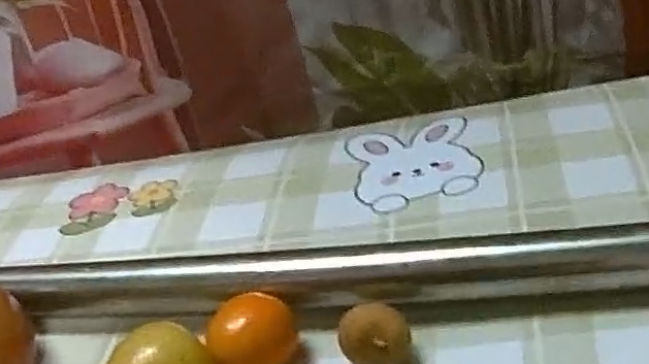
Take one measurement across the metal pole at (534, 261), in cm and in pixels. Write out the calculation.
Actual span ≈ 2.5 cm
Edges: (532, 232), (537, 296)
Span in pixels = √((537 − 532)² + (296 − 232)²) = 64 px
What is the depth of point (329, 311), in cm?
33.5
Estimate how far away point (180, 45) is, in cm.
66.3
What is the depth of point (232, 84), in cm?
67.8
